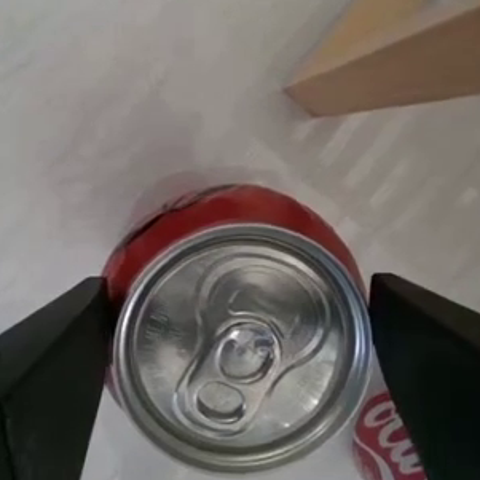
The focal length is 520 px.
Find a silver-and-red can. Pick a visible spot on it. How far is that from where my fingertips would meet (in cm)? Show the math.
Where the fingertips would meet: pixel (243, 306), depth ≈ 10.9 cm
Silver-and-red can: pixel (243, 342), depth ≈ 10.3 cm
Forward = object depth - fingertip depth = 10.3 - 10.9 = -0.6 cm
Right of the fingertips ≈ -0.1 cm
Down from the fingertips ≈ 0.6 cm
Total distance = √(forward² + right² + down²) = √((-0.6)² + (-0.1)² + 0.6²) = 0.9 cm
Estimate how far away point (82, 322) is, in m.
0.083
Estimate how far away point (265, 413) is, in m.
0.105
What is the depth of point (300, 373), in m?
0.105
